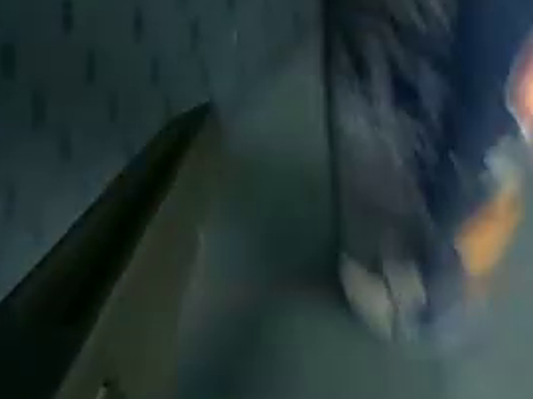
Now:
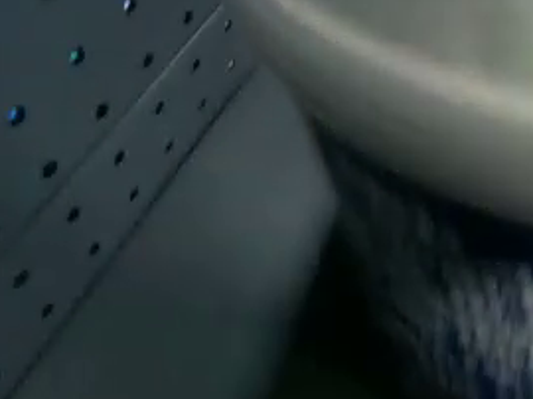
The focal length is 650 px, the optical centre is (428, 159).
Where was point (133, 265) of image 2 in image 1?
[239, 124]
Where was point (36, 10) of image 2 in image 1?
out of view
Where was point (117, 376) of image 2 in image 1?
[222, 192]
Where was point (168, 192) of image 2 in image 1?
[268, 80]
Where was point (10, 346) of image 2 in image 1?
hidden
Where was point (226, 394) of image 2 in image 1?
[296, 213]
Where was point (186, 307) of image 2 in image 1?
[274, 155]
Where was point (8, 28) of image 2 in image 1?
out of view
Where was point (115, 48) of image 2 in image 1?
out of view
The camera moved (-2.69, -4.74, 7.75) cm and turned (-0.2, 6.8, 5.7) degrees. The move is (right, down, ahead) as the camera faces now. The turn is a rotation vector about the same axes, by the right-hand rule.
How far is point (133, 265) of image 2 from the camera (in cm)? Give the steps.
Same point in image 1: (239, 124)
Lens distortion: small
Without the rotation = (239, 124) rotated by (0.2, -6.8, -5.7) degrees = (149, 144)
Parallax in y = 144 - 265 = -121 px
Pixels from centre = 144 - 159 = -15 px
Depth = (focal length * move down - pixels from centre * move ahead) / parallax = (650 * (-4.74) - (-15) * 7.75) / (-121) = (-3081 - (-116.25)) / (-121) = -2964.75 / (-121) = 24.5 cm
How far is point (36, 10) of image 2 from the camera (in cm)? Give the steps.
Same point in image 1: out of view, so can't triangulate
Depth ~ 17.6 cm
